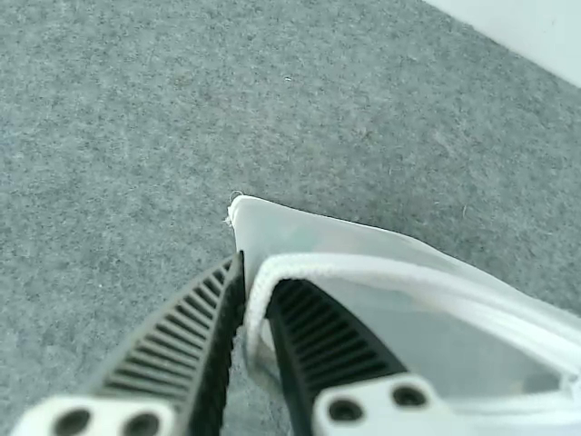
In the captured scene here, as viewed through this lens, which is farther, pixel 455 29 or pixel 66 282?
pixel 455 29

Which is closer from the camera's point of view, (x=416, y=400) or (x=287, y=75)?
(x=416, y=400)

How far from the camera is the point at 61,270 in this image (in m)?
0.282

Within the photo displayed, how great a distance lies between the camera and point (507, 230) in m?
0.363

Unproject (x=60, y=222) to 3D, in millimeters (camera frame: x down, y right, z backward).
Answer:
(1, -161, -289)

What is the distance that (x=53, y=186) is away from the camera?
11.59 inches

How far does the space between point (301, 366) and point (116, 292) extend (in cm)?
23.5

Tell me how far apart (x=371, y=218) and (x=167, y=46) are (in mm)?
228

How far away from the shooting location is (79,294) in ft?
0.924

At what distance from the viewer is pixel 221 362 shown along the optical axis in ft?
0.330

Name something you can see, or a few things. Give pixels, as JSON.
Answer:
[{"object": "pouch", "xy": [427, 310]}]

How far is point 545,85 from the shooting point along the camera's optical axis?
41.7cm

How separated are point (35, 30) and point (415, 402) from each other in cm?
38.0

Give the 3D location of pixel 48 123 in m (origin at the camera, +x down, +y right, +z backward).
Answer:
(-0.072, -0.179, -0.305)

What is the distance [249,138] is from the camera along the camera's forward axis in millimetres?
342

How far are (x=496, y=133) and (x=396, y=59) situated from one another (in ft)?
0.389

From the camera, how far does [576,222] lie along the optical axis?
37.9cm

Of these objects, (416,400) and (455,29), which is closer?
(416,400)
